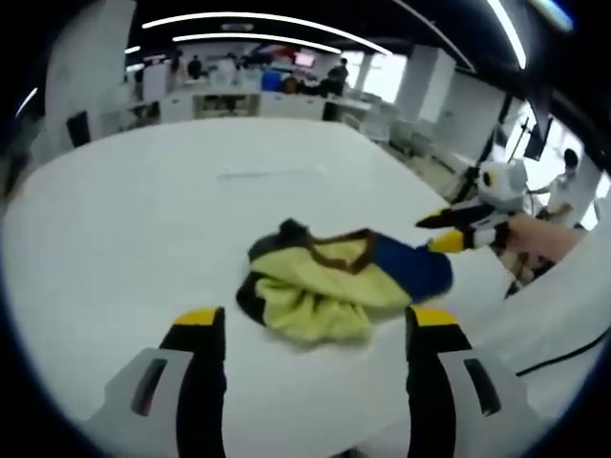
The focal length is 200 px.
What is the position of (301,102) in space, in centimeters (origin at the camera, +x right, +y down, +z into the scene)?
(-14.9, -141.5, 207.4)

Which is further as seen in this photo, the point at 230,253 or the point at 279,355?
the point at 230,253

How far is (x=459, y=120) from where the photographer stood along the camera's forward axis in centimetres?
333.7

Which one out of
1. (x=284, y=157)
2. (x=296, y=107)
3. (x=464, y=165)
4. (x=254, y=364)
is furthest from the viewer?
(x=296, y=107)

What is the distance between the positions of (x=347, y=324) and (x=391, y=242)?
0.472ft

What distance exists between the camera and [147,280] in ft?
0.722

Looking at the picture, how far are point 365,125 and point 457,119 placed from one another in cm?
334.7

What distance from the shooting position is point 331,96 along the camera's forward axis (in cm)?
241.5

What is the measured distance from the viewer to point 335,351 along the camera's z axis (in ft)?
0.723

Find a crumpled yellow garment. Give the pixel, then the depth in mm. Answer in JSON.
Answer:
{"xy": [315, 296], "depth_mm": 246}

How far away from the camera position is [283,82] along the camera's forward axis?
196.2 centimetres

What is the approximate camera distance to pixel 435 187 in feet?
9.486

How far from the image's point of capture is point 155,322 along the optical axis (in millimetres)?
182

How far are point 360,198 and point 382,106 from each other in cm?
215.3

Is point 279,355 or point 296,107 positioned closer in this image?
point 279,355

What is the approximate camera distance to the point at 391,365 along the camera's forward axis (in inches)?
8.29

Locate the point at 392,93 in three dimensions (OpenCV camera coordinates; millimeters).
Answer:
(2305, -3810, 4709)

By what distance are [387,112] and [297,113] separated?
1104mm

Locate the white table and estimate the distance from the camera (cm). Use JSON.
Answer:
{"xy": [143, 219], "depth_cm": 29.8}
